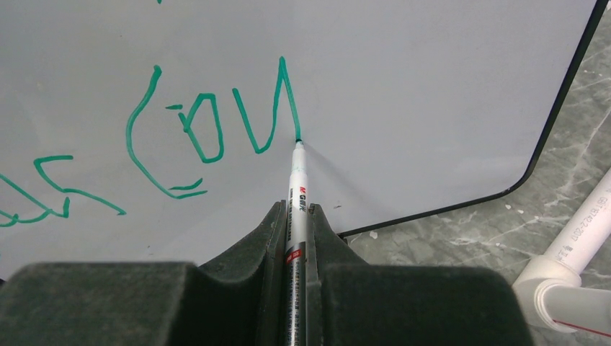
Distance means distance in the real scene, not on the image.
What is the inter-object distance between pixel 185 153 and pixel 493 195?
240 mm

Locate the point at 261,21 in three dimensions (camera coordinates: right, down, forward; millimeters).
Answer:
(-22, -67, 138)

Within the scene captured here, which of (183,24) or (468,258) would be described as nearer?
(183,24)

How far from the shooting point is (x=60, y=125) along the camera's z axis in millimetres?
159

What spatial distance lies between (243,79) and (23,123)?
4.43 inches

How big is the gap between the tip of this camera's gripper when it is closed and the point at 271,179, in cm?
6.2

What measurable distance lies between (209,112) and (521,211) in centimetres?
27.1

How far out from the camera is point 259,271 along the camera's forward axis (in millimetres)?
72

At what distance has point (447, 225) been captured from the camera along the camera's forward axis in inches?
10.86

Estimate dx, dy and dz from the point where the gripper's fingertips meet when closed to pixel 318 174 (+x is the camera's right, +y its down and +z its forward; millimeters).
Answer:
(10, -17, 60)

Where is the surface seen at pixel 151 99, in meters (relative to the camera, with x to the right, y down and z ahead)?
(-0.080, -0.036, 0.156)

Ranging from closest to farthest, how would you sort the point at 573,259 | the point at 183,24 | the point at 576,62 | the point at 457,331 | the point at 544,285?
the point at 457,331
the point at 183,24
the point at 576,62
the point at 544,285
the point at 573,259

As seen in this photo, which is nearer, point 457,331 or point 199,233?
point 457,331

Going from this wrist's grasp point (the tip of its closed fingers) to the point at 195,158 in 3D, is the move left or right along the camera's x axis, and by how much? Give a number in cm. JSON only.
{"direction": "left", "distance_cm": 6.3}

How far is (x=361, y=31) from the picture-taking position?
0.485 ft

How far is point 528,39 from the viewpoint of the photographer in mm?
163

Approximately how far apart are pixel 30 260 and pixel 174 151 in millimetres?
155

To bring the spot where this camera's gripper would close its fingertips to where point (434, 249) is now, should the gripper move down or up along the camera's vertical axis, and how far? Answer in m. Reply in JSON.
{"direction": "down", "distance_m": 0.049}

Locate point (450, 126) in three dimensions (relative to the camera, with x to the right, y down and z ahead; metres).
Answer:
(0.088, -0.029, 0.197)

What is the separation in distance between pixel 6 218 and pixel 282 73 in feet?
0.656

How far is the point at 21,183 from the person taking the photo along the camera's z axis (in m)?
0.180

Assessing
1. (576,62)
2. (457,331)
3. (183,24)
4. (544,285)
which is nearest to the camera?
(457,331)

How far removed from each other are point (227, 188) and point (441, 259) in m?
0.189

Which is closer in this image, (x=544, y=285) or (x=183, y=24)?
(x=183, y=24)

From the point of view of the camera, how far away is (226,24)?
13.7cm

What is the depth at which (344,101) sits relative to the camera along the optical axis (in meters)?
0.173

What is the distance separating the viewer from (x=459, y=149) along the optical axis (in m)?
0.213
